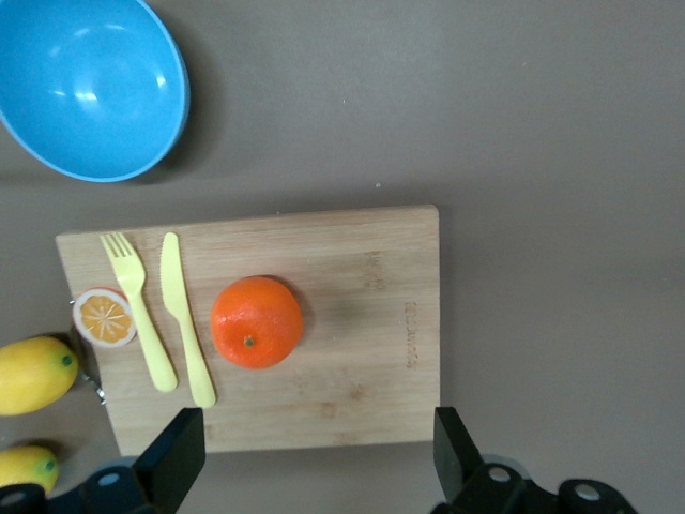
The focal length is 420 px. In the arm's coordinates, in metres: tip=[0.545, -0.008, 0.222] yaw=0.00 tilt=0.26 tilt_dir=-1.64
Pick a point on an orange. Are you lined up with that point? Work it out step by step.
Orange: at (257, 321)
Where the gripper would land: (338, 252)
Offset right in the picture: about -0.061 m
Offset up in the picture: about -0.037 m
Picture right, in the arm's axes = (cos(yaw), sin(yaw)) = (cos(0.00), sin(0.00)) = (1.000, 0.000)
Picture up, in the arm's axes = (-sin(yaw), cos(yaw)) = (0.000, 1.000)
Move = offset right * picture right + offset up * picture up = -0.061 * (1.000, 0.000) + (-0.037) * (0.000, 1.000) = (-0.061, -0.037) m
Goal = tip + move = (0.545, -0.008) + (-0.061, -0.037) = (0.484, -0.045) m
Length of the move = sqrt((-0.061)^2 + (-0.037)^2) = 0.071 m
Lined up (within 0.02 m)? 0.071 >= 0.02, so no
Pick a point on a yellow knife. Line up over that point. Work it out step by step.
Yellow knife: at (187, 321)
Where the gripper would land: (338, 252)
Offset right in the picture: about -0.138 m
Offset up in the picture: about -0.063 m
Picture right, in the arm's axes = (cos(yaw), sin(yaw)) = (cos(0.00), sin(0.00)) = (1.000, 0.000)
Picture up, in the arm's axes = (-sin(yaw), cos(yaw)) = (0.000, 1.000)
Move = offset right * picture right + offset up * picture up = -0.138 * (1.000, 0.000) + (-0.063) * (0.000, 1.000) = (-0.138, -0.063) m
Goal = tip + move = (0.545, -0.008) + (-0.138, -0.063) = (0.407, -0.071) m
Length of the move = sqrt((-0.138)^2 + (-0.063)^2) = 0.152 m
Already lined up (within 0.02 m)? 0.152 >= 0.02, so no
